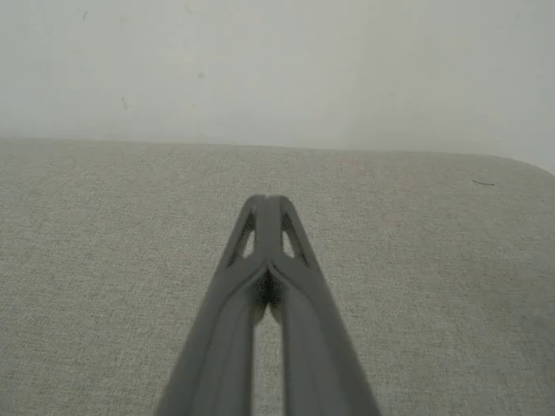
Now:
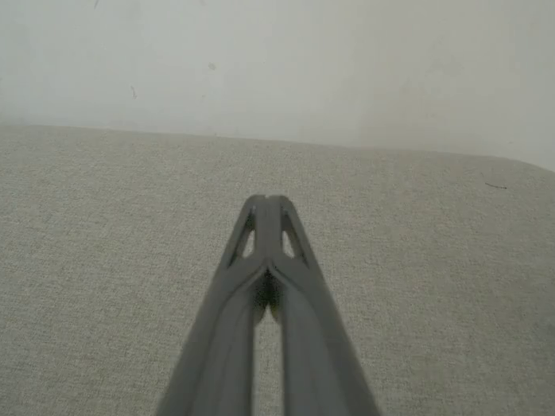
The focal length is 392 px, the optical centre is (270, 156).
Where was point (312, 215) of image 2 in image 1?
[301, 217]
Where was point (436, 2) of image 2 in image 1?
[419, 5]
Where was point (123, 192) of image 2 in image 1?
[114, 200]
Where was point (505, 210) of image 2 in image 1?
[492, 206]
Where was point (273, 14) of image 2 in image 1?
[260, 22]
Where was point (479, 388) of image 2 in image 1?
[468, 381]
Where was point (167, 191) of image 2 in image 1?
[157, 198]
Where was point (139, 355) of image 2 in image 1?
[130, 359]
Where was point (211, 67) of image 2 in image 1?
[201, 75]
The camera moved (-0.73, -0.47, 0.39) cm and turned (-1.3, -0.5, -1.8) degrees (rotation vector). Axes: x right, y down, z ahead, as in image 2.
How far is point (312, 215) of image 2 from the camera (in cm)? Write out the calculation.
Match in image 1: (301, 217)
Lens distortion: small
Corrected for the turn = (301, 217) rotated by (1.3, 0.5, 1.8) degrees = (303, 209)
Parallax in x = 303 - 312 = -9 px, too small to triangulate
Depth by eye ≈ 32.9 cm
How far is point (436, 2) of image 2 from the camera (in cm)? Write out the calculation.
Match in image 1: (419, 5)
Lens distortion: small
Corrected for the turn = (419, 5) rotated by (1.3, 0.5, 1.8) degrees = (429, -1)
Parallax in x = 429 - 436 = -7 px, too small to triangulate
Depth by eye ≈ 46.5 cm
